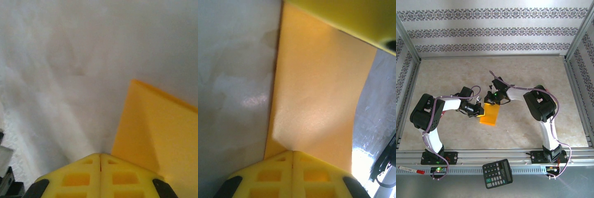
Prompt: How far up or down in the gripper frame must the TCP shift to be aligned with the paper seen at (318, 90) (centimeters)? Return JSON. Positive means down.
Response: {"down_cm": -3.7}

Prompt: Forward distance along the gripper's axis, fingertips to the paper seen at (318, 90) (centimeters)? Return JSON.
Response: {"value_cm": 1.4}

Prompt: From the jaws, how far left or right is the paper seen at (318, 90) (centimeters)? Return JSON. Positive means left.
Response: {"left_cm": -1.5}

